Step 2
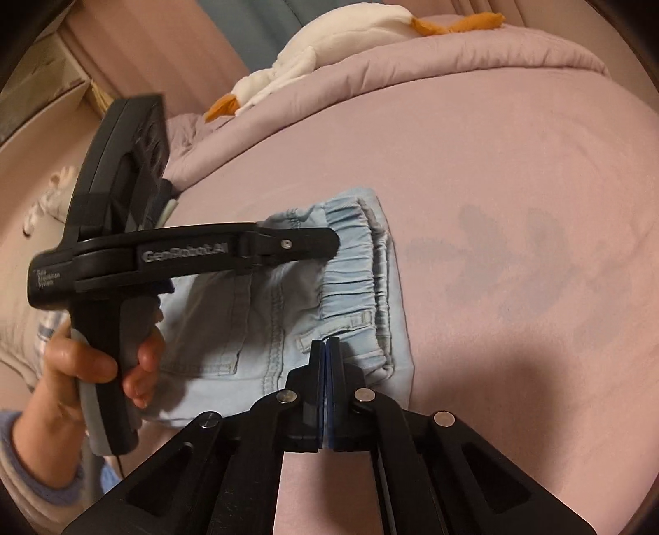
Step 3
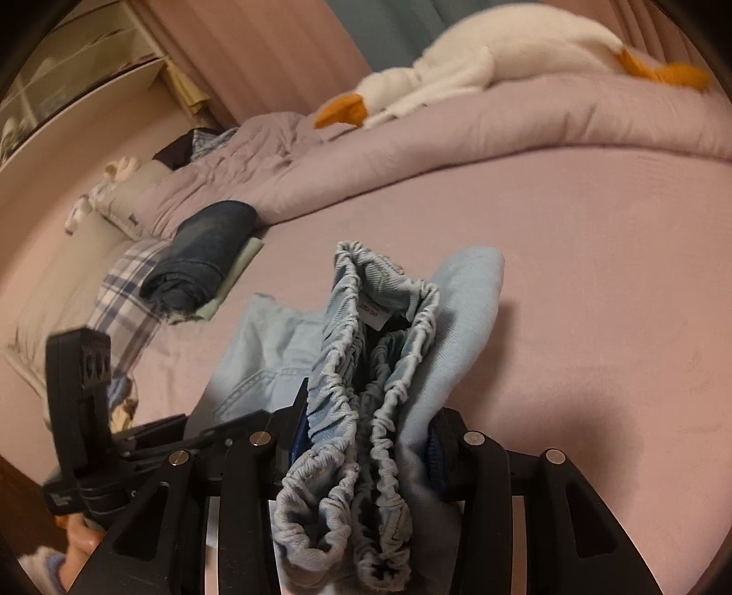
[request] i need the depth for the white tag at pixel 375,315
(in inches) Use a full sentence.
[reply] The picture puts the white tag at pixel 375,315 at a depth of 4.3 inches.
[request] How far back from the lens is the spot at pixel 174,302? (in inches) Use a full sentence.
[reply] Measured from the camera, the spot at pixel 174,302 is 15.4 inches away.
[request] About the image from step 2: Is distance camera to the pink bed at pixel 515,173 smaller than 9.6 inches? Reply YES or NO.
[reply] YES
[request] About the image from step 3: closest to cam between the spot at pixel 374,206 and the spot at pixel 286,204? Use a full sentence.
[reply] In the depth comparison of the spot at pixel 374,206 and the spot at pixel 286,204, the closer one is the spot at pixel 374,206.
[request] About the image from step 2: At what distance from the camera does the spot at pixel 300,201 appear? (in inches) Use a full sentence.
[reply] Looking through the camera, the spot at pixel 300,201 is about 9.8 inches away.
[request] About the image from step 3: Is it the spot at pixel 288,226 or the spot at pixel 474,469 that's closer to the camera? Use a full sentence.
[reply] In the depth comparison of the spot at pixel 288,226 and the spot at pixel 474,469, the closer one is the spot at pixel 474,469.
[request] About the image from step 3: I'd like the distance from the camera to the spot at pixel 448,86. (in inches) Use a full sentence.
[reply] The spot at pixel 448,86 appears at a camera distance of 13.7 inches.
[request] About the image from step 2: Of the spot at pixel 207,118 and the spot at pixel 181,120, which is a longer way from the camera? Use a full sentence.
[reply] Between the spot at pixel 207,118 and the spot at pixel 181,120, the more distant from the lens is the spot at pixel 181,120.
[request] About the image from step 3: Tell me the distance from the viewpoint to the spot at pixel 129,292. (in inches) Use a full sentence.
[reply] Looking through the camera, the spot at pixel 129,292 is about 19.5 inches away.
